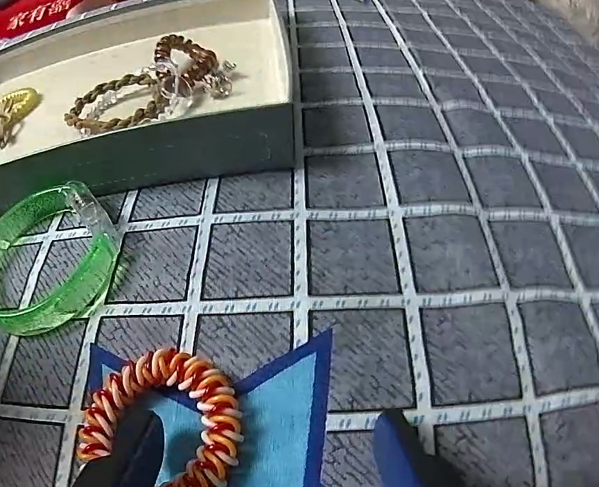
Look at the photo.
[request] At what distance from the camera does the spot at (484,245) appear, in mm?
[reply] 165
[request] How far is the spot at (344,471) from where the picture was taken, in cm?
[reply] 11.2
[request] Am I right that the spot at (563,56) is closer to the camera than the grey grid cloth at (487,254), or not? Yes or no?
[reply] no
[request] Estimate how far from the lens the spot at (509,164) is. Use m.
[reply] 0.199
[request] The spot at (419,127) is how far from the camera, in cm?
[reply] 21.6
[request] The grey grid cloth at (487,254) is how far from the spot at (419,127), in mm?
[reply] 86
